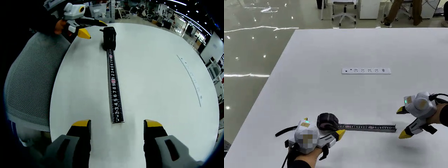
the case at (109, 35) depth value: 22 cm
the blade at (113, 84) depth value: 19 cm
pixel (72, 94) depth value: 19 cm
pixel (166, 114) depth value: 16 cm
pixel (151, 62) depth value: 24 cm
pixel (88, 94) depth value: 19 cm
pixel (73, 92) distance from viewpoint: 19 cm
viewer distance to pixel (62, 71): 23 cm
